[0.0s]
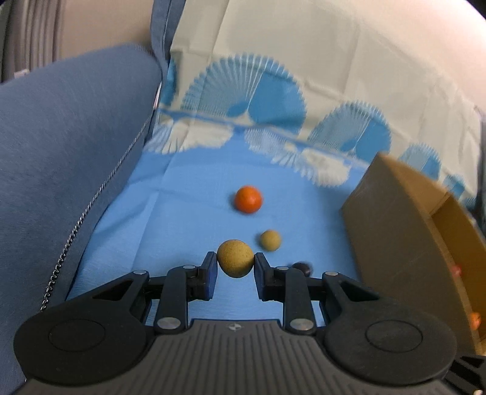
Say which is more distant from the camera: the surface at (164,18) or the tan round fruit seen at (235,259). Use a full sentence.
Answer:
As for the surface at (164,18) and the tan round fruit seen at (235,259), the farther away is the surface at (164,18).
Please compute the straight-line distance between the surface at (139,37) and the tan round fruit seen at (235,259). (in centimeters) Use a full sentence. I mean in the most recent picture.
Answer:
The distance of the surface at (139,37) from the tan round fruit seen at (235,259) is about 71.2 cm.
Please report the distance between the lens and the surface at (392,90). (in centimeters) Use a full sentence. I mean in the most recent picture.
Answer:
The range from the camera to the surface at (392,90) is 44.1 cm.
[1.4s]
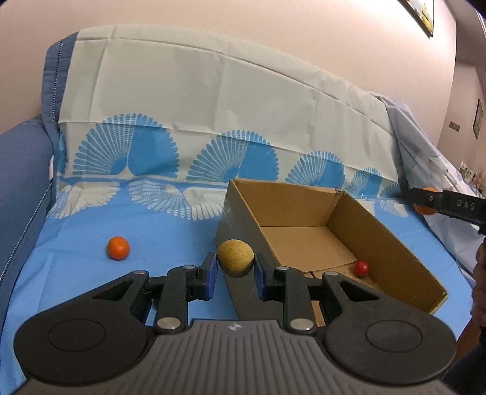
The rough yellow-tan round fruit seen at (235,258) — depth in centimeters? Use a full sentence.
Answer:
Seen from the camera, the rough yellow-tan round fruit seen at (235,258) lies at a depth of 14.0 cm.
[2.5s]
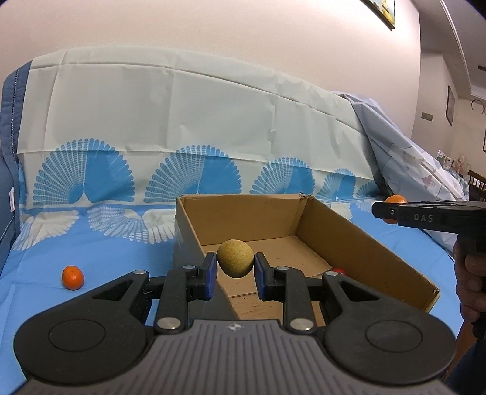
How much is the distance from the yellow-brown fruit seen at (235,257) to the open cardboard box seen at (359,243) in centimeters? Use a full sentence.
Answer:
The direct distance between the yellow-brown fruit seen at (235,257) and the open cardboard box seen at (359,243) works out to 31.3 cm.
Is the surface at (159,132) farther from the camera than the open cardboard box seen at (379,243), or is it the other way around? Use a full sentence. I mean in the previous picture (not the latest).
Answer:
Between the surface at (159,132) and the open cardboard box seen at (379,243), the greater distance from the camera belongs to the surface at (159,132).
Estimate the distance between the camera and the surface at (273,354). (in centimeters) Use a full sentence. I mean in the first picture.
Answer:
The surface at (273,354) sits 4.9 cm from the camera.
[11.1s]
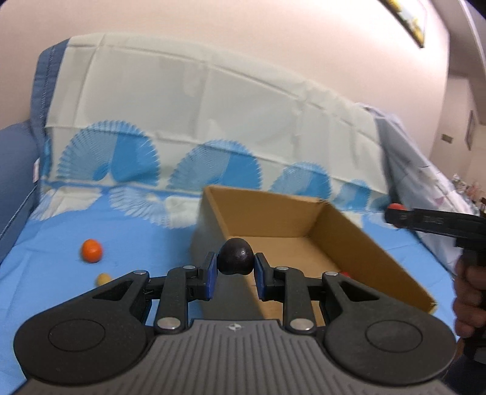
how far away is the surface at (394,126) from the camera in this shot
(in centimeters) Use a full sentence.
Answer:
The distance between the lens and the surface at (394,126) is 79.7 cm.
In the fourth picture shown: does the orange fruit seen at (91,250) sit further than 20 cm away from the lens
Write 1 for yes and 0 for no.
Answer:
1
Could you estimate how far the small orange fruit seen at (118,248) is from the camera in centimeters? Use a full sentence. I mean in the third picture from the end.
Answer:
The distance from the camera to the small orange fruit seen at (118,248) is 32.4 cm.
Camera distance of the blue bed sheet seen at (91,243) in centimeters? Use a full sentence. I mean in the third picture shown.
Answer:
The distance between the lens and the blue bed sheet seen at (91,243) is 38.1 cm.
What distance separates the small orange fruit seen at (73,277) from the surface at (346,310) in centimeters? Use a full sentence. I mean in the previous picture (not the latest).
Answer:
A straight line from the small orange fruit seen at (73,277) to the surface at (346,310) would be 36.4 cm long.
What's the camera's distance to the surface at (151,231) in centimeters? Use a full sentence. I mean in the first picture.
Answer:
By my estimate, the surface at (151,231) is 25.7 cm from the camera.
